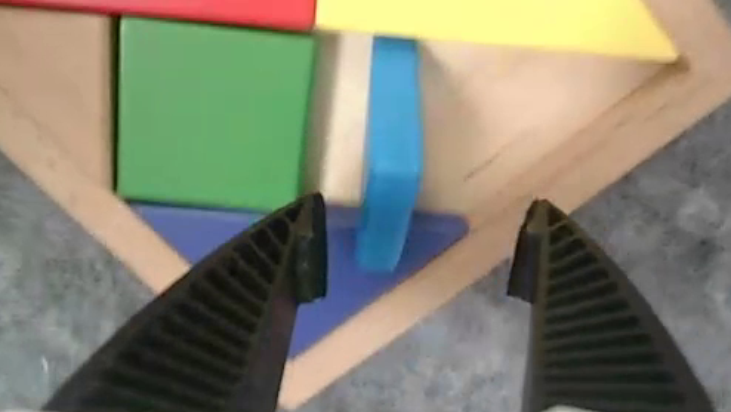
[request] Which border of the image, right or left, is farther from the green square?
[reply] right
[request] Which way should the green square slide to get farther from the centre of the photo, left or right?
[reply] left
